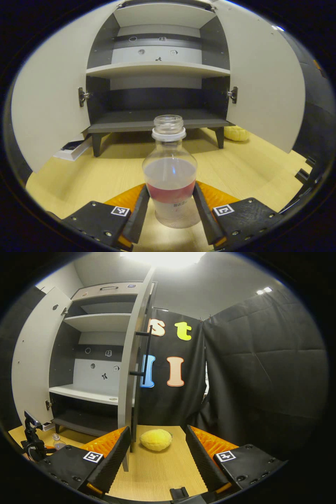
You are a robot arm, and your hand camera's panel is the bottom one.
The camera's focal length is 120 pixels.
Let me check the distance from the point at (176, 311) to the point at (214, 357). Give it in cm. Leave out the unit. 83.9
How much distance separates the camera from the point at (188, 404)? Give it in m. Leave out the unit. 1.042
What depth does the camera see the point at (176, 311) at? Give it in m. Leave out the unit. 1.221
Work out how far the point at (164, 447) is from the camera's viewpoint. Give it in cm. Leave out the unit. 54.3
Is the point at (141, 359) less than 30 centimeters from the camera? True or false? False
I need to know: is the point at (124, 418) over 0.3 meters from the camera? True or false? False
